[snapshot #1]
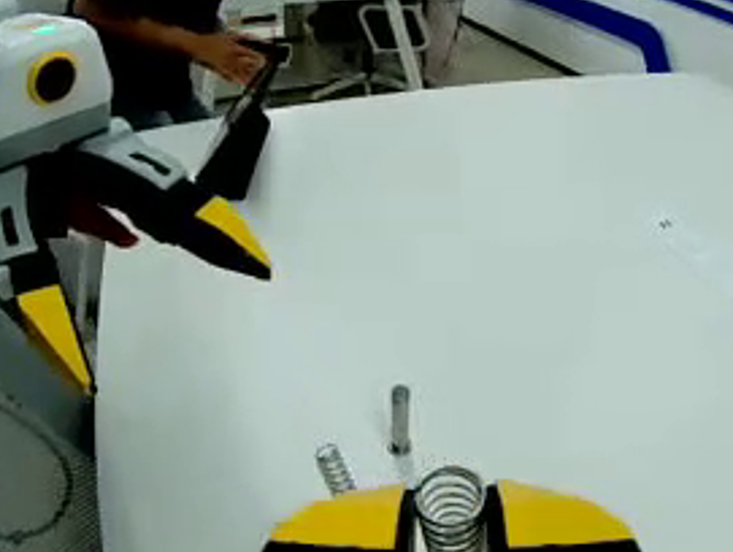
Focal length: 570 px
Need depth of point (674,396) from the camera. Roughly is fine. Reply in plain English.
By my estimate, point (674,396) is 39cm from the camera.
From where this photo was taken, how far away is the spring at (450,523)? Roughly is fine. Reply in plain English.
Measured from the camera, the spring at (450,523) is 12cm away.
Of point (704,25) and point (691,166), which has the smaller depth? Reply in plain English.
Between point (704,25) and point (691,166), the lens is nearest to point (691,166).
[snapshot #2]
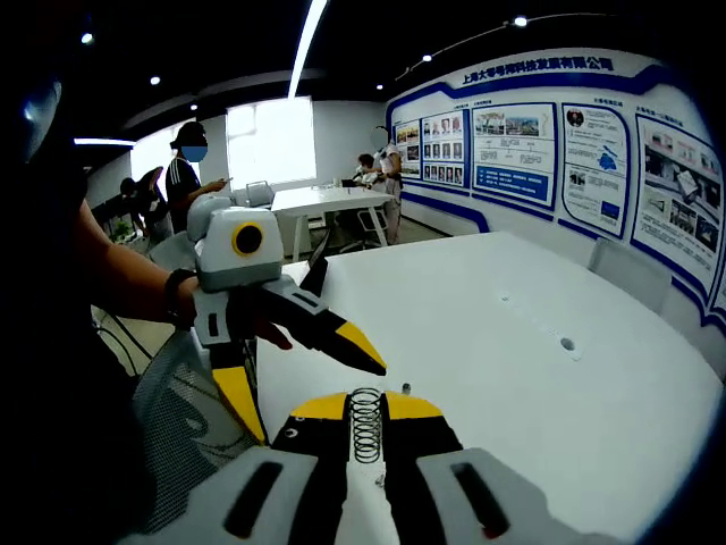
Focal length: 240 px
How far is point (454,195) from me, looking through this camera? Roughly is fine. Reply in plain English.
Point (454,195) has a depth from the camera of 305cm.
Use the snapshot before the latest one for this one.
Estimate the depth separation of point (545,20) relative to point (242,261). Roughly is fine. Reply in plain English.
Relative to the camera, point (545,20) is deeper than point (242,261) by 309cm.
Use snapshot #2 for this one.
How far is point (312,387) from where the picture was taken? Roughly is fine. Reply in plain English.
The distance between the lens and point (312,387) is 35cm.
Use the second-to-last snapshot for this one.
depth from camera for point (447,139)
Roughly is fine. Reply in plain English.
Relative to the camera, point (447,139) sits at a depth of 76cm.
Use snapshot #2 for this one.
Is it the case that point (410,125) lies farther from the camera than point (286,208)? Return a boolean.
true
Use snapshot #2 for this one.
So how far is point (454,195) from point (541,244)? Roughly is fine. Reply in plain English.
The distance from point (454,195) to point (541,244) is 151cm.
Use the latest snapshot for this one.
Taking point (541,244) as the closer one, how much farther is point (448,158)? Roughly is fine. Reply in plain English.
Taking point (541,244) as the reference, point (448,158) is farther away by 100cm.
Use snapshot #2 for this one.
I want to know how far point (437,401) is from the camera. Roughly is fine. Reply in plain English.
Point (437,401) sits 32cm from the camera.
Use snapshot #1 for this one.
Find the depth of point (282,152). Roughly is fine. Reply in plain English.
The depth of point (282,152) is 74cm.
